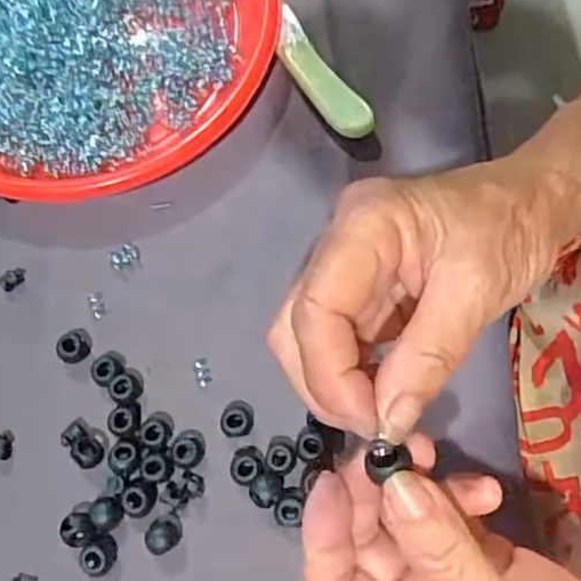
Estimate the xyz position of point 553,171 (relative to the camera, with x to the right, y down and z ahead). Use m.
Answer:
(0.092, -0.042, 0.245)

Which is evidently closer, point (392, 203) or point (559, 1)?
point (392, 203)

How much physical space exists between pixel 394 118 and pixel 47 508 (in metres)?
0.275

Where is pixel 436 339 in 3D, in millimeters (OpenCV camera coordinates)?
(45, 15, 213)

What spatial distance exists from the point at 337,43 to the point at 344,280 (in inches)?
9.27

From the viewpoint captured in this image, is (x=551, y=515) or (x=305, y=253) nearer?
(x=551, y=515)

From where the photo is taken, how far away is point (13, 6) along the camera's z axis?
1.295ft

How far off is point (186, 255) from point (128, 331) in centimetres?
5.2

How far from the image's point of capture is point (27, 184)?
14.17 inches

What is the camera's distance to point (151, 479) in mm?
322

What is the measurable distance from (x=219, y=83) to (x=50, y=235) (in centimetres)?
12.8

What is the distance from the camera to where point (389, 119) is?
15.03 inches

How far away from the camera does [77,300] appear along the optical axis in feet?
1.181

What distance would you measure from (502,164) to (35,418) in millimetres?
254

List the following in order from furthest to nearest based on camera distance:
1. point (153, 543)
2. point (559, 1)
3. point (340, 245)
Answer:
point (559, 1)
point (153, 543)
point (340, 245)

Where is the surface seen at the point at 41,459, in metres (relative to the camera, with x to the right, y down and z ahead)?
(-0.126, 0.086, 0.338)

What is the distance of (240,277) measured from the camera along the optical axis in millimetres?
367

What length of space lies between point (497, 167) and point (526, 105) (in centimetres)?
74.8

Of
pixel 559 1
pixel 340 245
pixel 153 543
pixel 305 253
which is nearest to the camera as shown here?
pixel 340 245

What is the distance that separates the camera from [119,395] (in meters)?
0.333

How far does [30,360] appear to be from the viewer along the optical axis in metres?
0.353

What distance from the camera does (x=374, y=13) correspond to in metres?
0.409

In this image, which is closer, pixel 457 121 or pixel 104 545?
pixel 104 545
